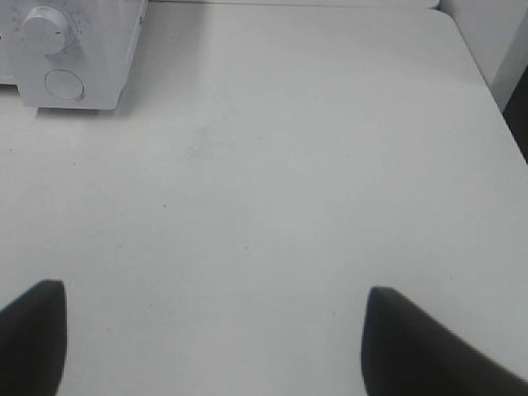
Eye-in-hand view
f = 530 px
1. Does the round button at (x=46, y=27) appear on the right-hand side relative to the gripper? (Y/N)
N
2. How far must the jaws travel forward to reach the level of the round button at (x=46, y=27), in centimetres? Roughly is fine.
36
